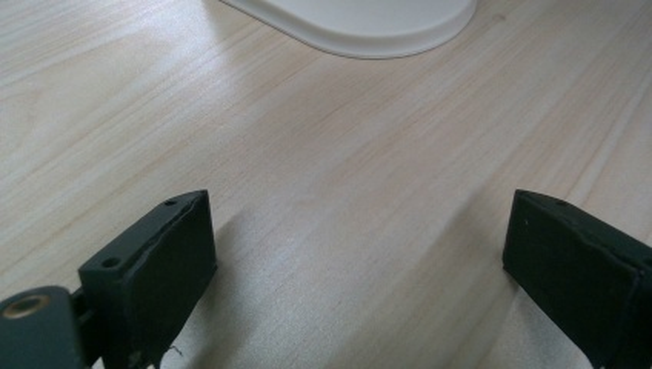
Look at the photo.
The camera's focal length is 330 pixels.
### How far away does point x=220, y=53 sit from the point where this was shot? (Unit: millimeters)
~150 mm

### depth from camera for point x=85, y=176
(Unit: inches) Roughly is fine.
~5 in

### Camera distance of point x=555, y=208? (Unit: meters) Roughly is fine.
~0.08 m

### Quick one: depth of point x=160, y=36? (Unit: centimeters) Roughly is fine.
~15 cm

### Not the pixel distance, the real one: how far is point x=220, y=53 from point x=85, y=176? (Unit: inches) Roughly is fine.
~3 in

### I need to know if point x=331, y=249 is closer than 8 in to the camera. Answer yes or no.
yes

